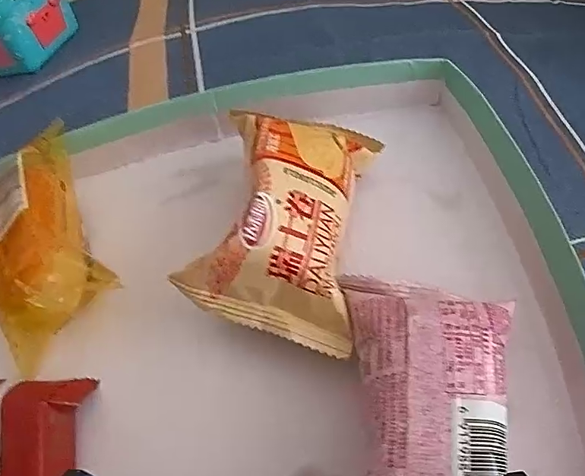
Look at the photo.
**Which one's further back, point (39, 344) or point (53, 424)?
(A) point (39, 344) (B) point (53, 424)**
(A) point (39, 344)

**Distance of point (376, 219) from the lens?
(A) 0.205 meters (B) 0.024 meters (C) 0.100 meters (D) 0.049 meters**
(A) 0.205 meters

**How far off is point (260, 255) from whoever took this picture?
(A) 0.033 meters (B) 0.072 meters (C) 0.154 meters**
(C) 0.154 meters

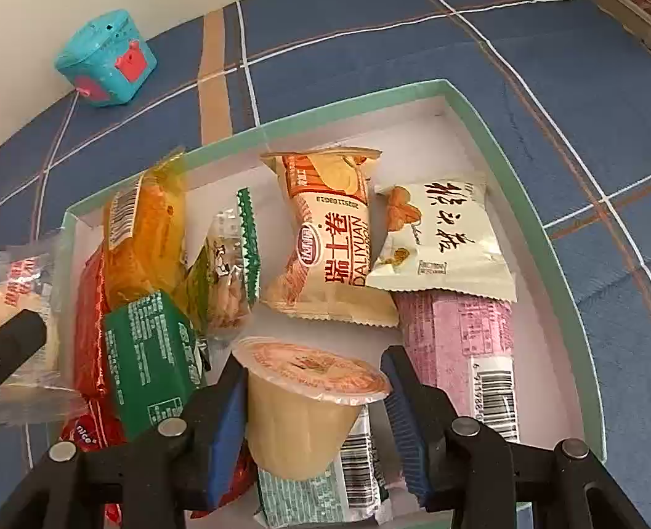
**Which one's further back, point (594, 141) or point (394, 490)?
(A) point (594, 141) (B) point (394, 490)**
(A) point (594, 141)

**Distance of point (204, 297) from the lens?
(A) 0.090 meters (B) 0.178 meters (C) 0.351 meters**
(B) 0.178 meters

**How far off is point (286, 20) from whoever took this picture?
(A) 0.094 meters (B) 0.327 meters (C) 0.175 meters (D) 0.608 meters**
(B) 0.327 meters

